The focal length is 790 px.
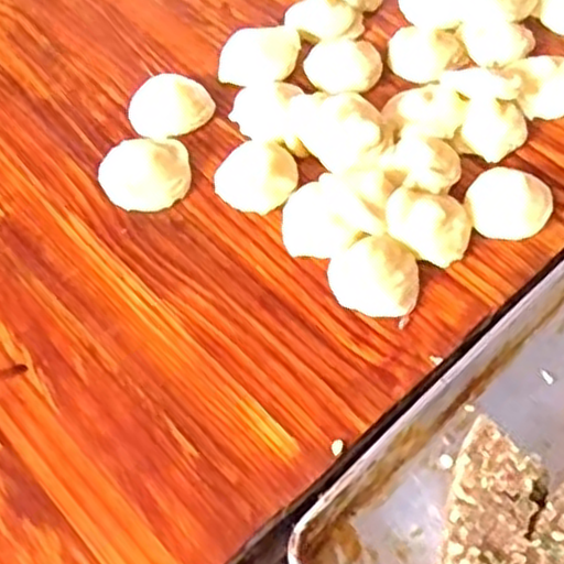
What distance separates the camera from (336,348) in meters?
0.692

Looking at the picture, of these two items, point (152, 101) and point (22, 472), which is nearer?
point (22, 472)

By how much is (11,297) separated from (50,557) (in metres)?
0.236

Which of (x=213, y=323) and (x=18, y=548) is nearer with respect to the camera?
(x=18, y=548)

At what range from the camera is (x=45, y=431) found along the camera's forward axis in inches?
25.78

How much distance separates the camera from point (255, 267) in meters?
0.737

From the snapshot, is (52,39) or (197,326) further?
(52,39)

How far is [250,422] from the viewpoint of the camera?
2.147 feet

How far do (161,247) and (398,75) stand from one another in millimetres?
346

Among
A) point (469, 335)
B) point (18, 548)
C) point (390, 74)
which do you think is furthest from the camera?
point (390, 74)

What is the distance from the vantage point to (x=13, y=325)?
0.707 metres

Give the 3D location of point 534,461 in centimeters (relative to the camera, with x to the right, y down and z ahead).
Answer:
(19.6, 13.8, 61.6)

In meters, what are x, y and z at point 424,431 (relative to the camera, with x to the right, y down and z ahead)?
(0.120, 0.126, 0.672)

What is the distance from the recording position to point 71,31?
0.928 m

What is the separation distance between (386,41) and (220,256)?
13.97 inches

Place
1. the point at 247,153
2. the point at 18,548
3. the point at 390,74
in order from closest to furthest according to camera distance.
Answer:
1. the point at 18,548
2. the point at 247,153
3. the point at 390,74

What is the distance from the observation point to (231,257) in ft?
2.440

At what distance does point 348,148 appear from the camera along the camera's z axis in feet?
2.548

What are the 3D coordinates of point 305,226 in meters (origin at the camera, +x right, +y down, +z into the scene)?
(0.023, -0.053, 0.753)

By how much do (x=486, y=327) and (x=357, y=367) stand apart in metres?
0.122

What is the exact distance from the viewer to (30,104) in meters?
0.858

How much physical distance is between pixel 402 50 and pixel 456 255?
0.284m

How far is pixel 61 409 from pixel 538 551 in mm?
387
